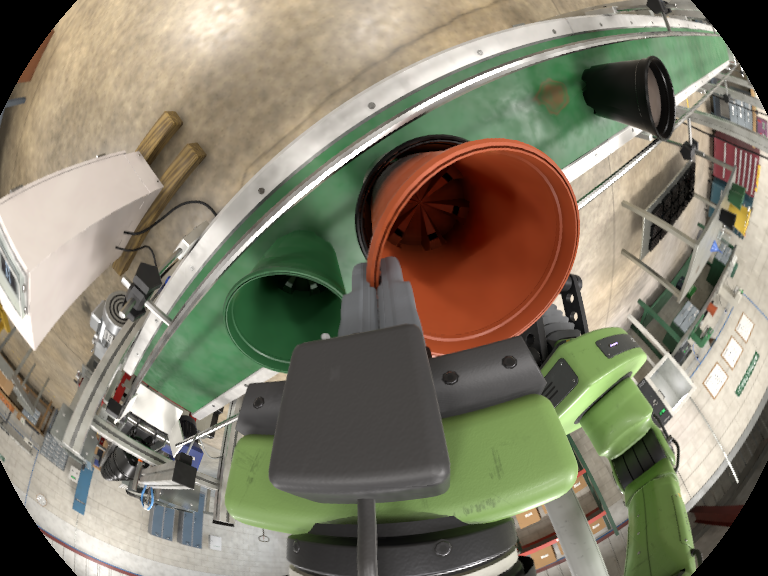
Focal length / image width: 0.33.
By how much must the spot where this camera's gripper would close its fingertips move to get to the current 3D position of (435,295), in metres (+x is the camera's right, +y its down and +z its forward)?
(0.050, 0.013, 0.069)

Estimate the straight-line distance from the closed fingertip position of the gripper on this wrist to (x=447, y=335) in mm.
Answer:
74

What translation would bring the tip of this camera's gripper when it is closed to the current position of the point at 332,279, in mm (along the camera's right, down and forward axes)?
(-49, -3, 95)

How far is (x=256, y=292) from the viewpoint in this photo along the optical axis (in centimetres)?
31.8

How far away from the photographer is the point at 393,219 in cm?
11.3

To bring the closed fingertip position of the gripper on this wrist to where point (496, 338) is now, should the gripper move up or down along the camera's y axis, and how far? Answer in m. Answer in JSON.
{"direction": "down", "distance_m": 0.046}

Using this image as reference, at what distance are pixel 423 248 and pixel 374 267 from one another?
17.8cm

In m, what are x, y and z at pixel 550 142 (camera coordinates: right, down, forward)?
(0.294, -0.257, 0.328)

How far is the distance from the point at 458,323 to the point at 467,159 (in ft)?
0.456

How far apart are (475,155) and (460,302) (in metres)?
0.125

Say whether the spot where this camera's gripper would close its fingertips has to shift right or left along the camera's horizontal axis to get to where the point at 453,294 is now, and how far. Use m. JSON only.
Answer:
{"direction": "right", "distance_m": 0.067}

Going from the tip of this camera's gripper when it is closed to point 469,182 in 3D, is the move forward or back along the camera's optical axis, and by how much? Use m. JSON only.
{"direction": "forward", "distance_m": 0.084}

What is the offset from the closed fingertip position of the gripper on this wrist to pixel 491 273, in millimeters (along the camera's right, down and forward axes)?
(104, -8, 65)

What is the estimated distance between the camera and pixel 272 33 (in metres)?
0.567

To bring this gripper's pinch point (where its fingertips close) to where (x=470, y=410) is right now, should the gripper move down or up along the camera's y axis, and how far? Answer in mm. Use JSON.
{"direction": "down", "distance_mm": 38}

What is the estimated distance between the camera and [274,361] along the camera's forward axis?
29.0 cm

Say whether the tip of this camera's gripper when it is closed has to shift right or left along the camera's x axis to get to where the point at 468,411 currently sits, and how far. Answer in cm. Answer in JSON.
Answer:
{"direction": "right", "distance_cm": 2.5}

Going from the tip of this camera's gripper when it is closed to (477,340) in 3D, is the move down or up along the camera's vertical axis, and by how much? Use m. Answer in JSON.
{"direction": "down", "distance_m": 0.047}

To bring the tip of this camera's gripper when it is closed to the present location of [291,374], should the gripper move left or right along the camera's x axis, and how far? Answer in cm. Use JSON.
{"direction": "left", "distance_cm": 1.7}

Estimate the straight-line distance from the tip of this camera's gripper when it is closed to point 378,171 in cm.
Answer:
8.8
